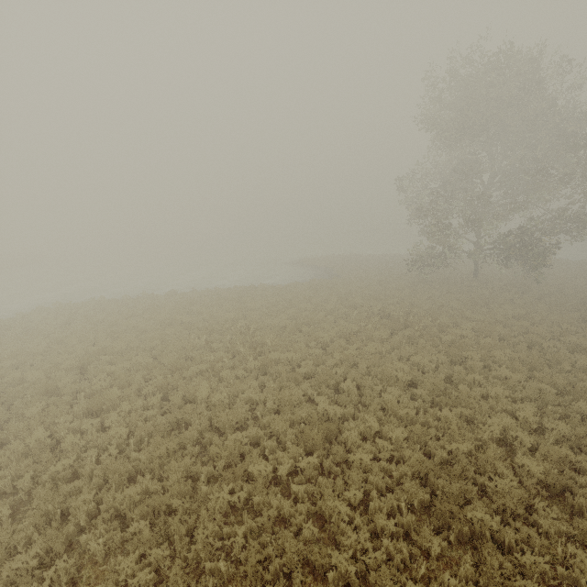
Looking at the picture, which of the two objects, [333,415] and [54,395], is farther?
[54,395]

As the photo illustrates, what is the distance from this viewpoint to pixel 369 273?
30.6 metres

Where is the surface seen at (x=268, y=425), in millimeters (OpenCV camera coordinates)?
(-737, 3843, 8570)

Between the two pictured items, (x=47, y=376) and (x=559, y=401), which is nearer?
(x=559, y=401)

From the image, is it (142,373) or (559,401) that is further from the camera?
(142,373)

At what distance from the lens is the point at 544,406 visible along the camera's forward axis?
921 cm

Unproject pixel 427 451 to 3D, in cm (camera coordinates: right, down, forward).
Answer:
(365, 430, 798)

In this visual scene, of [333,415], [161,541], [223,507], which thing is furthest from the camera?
[333,415]

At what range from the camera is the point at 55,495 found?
21.3 ft

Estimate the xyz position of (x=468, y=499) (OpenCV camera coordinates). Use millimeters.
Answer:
(3916, 4615, 6578)

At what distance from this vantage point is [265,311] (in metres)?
19.0

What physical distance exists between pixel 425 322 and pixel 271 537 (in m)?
13.9

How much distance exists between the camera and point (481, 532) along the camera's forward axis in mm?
5820

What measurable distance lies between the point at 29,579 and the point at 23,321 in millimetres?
19013

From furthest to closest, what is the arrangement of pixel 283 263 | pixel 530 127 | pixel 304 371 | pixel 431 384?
1. pixel 283 263
2. pixel 530 127
3. pixel 304 371
4. pixel 431 384

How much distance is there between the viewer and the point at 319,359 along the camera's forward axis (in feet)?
42.3

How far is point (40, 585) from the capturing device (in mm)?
5156

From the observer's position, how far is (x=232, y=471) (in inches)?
275

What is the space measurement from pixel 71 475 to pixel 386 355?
37.5 ft

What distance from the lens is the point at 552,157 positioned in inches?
831
